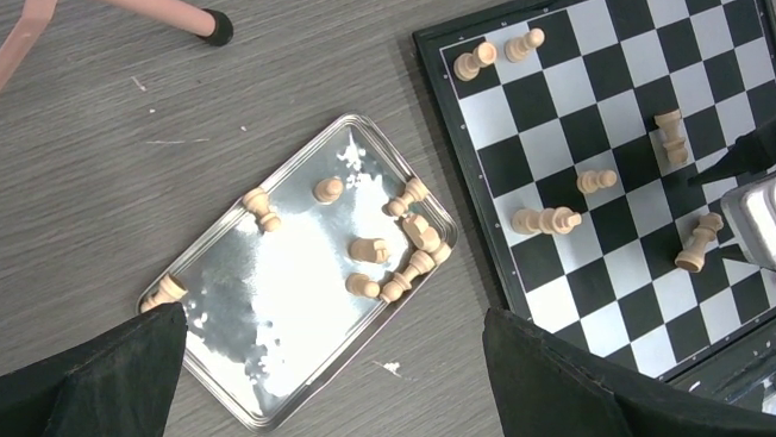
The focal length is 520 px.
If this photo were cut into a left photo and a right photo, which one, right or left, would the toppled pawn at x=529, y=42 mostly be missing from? Left.
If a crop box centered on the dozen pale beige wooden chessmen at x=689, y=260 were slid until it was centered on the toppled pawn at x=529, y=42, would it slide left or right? Left.
